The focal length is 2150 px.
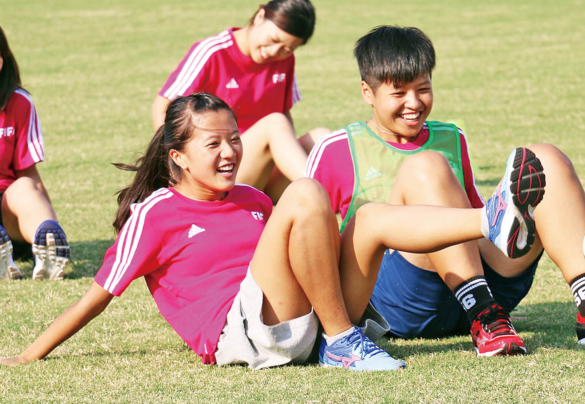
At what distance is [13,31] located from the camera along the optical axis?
68.4ft

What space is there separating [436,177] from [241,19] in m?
15.4

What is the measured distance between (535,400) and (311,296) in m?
0.83

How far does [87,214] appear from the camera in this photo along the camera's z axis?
10888 mm

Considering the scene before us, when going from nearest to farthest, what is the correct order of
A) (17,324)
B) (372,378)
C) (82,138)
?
(372,378) < (17,324) < (82,138)

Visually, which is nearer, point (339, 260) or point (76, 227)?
point (339, 260)

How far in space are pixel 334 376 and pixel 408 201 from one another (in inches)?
23.8

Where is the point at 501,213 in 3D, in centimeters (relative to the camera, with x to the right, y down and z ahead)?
(54, 3, 560)

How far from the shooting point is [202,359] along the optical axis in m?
6.76

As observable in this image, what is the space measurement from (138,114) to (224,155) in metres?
8.76

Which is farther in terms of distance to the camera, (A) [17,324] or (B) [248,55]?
(B) [248,55]

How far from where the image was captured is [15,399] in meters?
6.04

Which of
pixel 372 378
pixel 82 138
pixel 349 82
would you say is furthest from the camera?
pixel 349 82

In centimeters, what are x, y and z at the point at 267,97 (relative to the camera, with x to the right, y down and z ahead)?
(-12, -50, 1029)

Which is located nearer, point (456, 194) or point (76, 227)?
point (456, 194)

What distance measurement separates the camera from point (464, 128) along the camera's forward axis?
14.0 meters

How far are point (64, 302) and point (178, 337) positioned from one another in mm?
951

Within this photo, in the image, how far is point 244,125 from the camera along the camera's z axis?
10.4m

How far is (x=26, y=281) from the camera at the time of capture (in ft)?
28.9

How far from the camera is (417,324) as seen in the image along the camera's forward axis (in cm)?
702

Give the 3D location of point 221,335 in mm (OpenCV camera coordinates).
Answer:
(-216, 403, 6517)

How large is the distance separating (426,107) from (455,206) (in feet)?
2.21

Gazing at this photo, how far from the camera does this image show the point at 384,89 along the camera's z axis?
7075 mm
